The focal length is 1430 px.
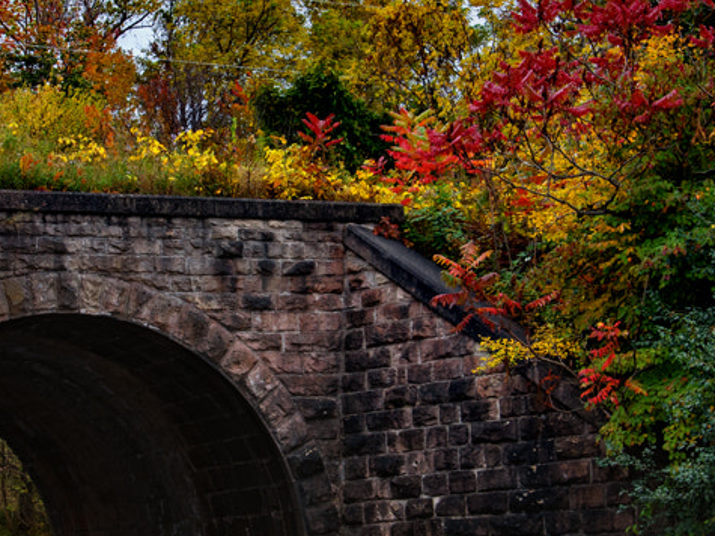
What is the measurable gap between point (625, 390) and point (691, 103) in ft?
7.70

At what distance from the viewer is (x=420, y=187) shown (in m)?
14.6

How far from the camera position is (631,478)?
38.2ft

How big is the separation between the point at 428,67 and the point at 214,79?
944cm

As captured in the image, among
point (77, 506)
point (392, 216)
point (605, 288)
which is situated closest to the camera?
point (605, 288)

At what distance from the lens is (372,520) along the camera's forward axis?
44.6 feet

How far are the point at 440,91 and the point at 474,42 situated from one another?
4.65ft

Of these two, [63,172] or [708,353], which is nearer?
[708,353]

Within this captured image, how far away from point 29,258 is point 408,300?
141 inches

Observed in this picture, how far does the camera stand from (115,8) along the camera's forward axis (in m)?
32.1

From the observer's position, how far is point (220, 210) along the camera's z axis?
13.9m

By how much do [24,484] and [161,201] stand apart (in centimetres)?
1868

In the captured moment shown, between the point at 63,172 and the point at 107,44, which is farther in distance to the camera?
the point at 107,44

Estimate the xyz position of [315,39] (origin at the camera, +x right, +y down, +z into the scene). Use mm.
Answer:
(-987, -5328, 33363)

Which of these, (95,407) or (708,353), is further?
(95,407)

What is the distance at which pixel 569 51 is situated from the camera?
15.9 meters

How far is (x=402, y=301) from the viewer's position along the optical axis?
13.7 m

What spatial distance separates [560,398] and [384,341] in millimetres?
2278

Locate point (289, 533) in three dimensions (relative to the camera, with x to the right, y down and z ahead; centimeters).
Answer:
(-67, 260, 1411)

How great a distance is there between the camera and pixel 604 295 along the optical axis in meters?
11.9

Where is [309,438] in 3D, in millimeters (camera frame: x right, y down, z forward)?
(-473, 1657, 13968)

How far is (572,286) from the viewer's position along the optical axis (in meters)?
12.0

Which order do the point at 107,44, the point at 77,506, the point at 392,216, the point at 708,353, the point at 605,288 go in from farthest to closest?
the point at 107,44
the point at 77,506
the point at 392,216
the point at 605,288
the point at 708,353
